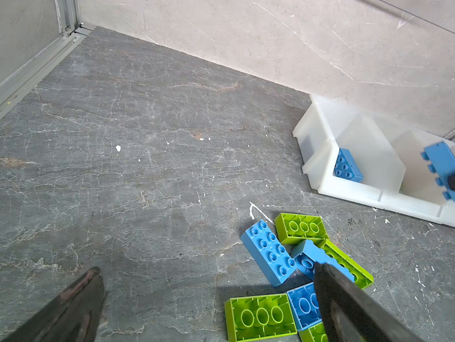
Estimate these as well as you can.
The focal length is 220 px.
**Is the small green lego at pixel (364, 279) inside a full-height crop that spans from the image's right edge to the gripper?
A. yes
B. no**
A

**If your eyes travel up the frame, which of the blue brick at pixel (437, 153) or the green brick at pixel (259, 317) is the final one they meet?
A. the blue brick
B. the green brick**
A

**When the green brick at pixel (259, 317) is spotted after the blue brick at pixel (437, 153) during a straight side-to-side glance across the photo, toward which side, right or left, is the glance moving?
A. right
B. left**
B

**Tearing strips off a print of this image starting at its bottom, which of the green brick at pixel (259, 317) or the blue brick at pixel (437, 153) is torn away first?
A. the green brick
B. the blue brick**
A

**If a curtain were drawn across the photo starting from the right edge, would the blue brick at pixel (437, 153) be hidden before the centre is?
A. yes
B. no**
A

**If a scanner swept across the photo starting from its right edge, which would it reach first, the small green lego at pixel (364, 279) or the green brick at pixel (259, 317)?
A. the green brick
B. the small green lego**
B

